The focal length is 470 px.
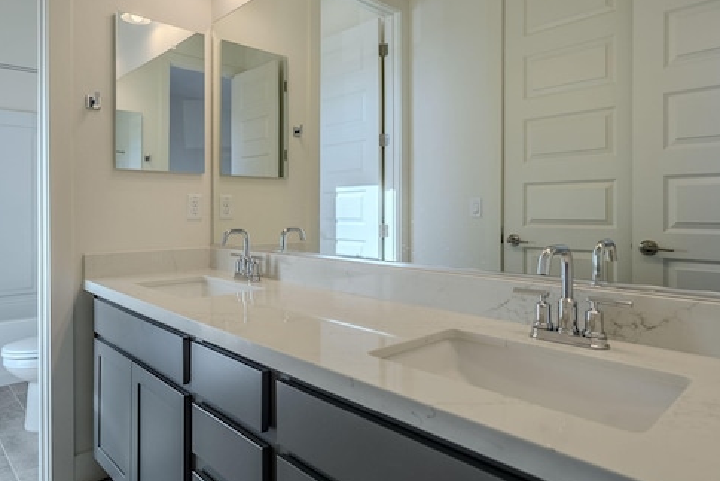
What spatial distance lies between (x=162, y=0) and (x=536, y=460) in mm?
2166

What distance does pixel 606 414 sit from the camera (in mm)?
864

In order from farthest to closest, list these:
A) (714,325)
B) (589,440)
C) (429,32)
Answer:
(429,32), (714,325), (589,440)

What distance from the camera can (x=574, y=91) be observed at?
1106 millimetres

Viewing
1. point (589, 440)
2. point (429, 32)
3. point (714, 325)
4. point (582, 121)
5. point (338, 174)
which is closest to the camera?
point (589, 440)

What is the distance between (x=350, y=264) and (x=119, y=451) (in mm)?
1010

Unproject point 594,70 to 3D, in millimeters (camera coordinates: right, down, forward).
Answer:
(532, -390, 1079)

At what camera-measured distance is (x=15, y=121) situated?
122 inches

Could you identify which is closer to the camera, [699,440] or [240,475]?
[699,440]

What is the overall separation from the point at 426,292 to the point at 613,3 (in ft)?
2.69

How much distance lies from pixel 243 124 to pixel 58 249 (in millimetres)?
896

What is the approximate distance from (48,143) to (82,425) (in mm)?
1094

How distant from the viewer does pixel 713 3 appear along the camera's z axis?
924mm

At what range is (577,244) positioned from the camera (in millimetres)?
1119

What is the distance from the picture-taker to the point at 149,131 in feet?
6.29

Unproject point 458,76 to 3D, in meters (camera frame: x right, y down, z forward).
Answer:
(0.28, -0.47, 1.31)

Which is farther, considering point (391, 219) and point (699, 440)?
point (391, 219)

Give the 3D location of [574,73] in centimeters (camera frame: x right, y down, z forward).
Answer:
(50, -39, 111)

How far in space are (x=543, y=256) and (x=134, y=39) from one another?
1788 millimetres

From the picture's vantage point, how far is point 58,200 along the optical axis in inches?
66.0

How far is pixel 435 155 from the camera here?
1.37m

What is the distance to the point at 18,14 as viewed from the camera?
3.01 meters

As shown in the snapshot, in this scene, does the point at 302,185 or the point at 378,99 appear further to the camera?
the point at 302,185
